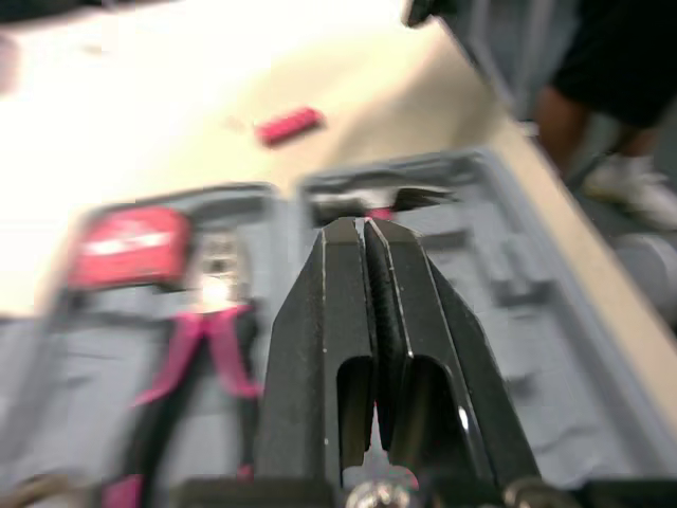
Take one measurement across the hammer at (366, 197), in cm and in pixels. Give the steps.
True size ≈ 7.8 cm
Endpoints: (311, 201), (448, 192)
Size in the image = √((448 - 311)² + (201 - 192)²) = 137 px
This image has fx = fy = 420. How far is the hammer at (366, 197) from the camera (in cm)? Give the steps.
Depth = focal length × true size / size in the image = 420 × 7.8 / 137 = 23.9 cm
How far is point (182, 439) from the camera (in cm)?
16.2
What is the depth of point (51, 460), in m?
0.163
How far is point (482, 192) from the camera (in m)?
0.234
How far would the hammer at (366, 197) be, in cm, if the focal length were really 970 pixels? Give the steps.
Depth = focal length × true size / size in the image = 970 × 7.8 / 137 = 55.2 cm
